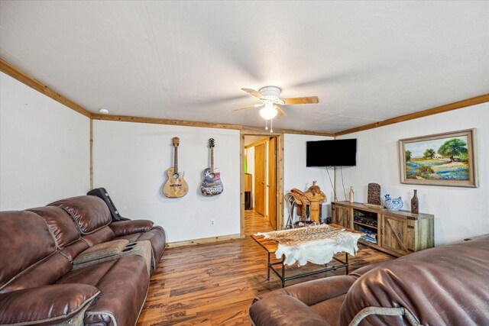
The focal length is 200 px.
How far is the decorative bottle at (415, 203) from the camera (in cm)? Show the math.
Endpoints: (414, 189), (415, 213)
True size ~ 38.5 cm
Size in the image = sqrt((415 - 414)**2 + (213 - 189)**2) = 24 px
Depth = focal length * true size / size in the image = 200 * 38.5 / 24 = 320.8 cm
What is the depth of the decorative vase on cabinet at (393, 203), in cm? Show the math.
Endpoints: (384, 202), (403, 202)
True size ~ 31.0 cm
Size in the image = 403 - 384 = 19 px
Depth = focal length * true size / size in the image = 200 * 31.0 / 19 = 326.3 cm
